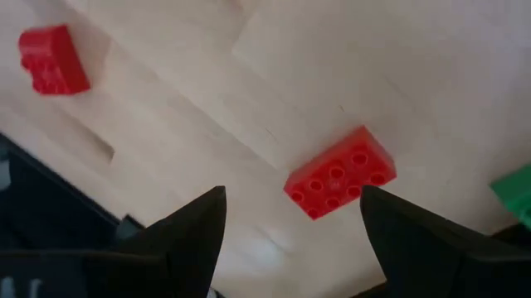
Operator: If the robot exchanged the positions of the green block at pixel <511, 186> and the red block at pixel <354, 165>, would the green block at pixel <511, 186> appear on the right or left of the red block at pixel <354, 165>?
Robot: left
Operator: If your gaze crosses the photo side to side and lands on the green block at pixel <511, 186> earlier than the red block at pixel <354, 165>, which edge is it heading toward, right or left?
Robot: left
